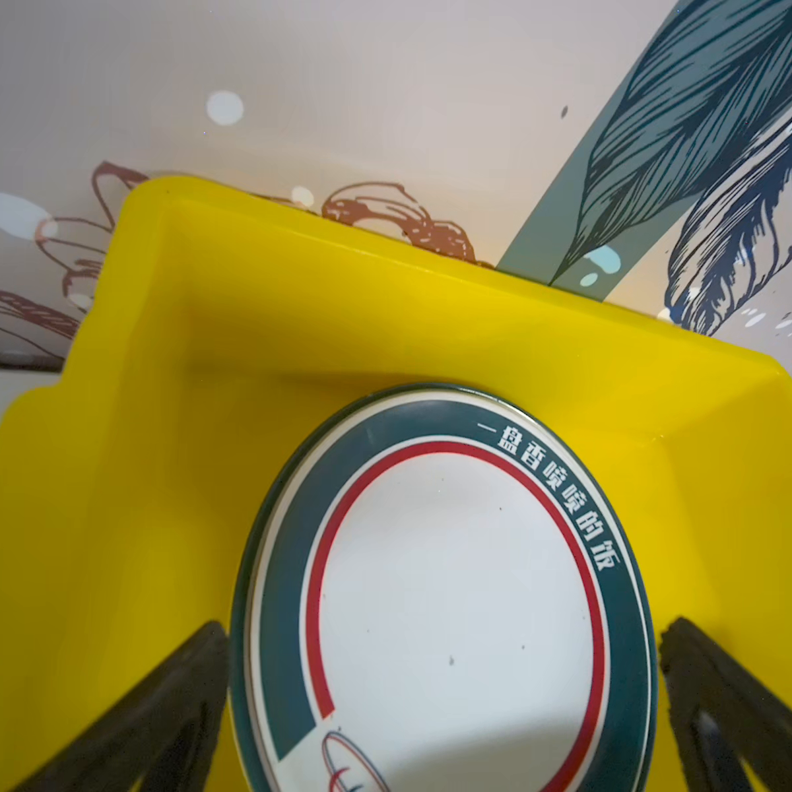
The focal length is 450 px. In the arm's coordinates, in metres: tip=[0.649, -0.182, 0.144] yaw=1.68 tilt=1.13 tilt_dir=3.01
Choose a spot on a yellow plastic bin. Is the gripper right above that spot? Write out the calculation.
Yellow plastic bin: pixel (259, 315)
Going straight down, the gripper lands at: (329, 675)
Offset right in the image ≈ -0.053 m
Offset up in the image ≈ 0.115 m
Image right, in the arm's axes = (cos(yaw), sin(yaw)) = (cos(1.68), sin(1.68)) = (-0.109, 0.994)
Image up, in the arm's axes = (-sin(yaw), cos(yaw)) = (-0.994, -0.109)
Move = offset right · image right + offset up · image up = -0.053 · (-0.109, 0.994) + 0.115 · (-0.994, -0.109) = (-0.109, -0.065) m
New position = tip + move = (0.649, -0.182) + (-0.109, -0.065) = (0.540, -0.247) m
Distance to move = √((-0.109)² + (-0.065)²) = 0.127 m
Lined up (within 0.02 m)? 0.127 ≥ 0.02, so no
